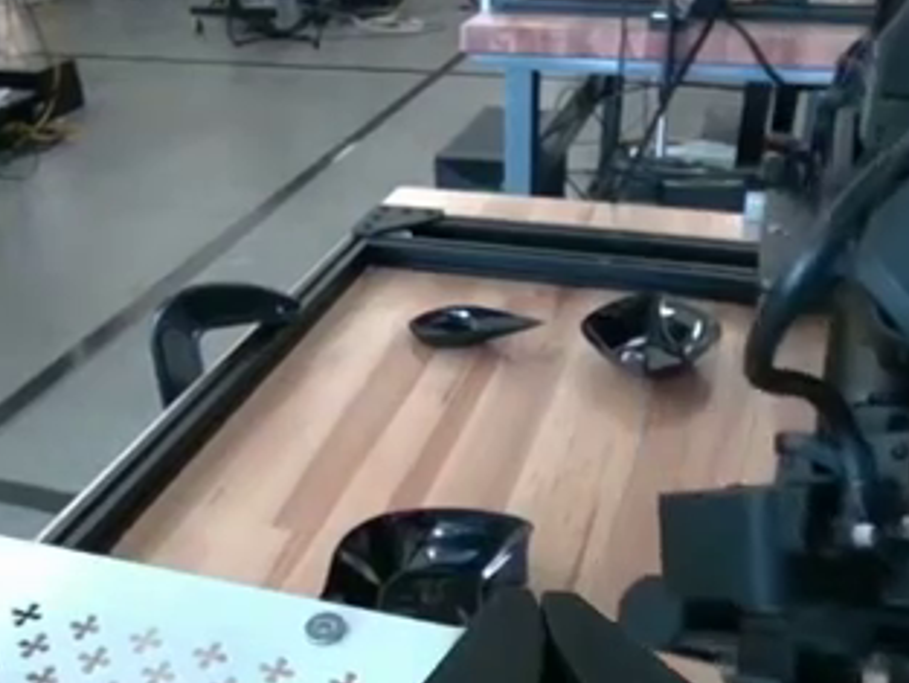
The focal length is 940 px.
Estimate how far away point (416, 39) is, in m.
5.56
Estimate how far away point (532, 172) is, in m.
1.82
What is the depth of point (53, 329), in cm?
269.8
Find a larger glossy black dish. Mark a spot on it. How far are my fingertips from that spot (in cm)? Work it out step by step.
Where the fingertips would meet: pixel (552, 642), depth ≈ 11.0 cm
Larger glossy black dish: pixel (422, 562), depth ≈ 43.4 cm
Ahead = object depth - fingertip depth = 43.4 - 11.0 = 32.4 cm
Right of the fingertips ≈ -3.0 cm
Down from the fingertips ≈ 2.0 cm
Total distance = sqrt(ahead^2 + right^2 + down^2) = sqrt(32.4^2 + (-3.0)^2 + 2.0^2) = 32.6 cm
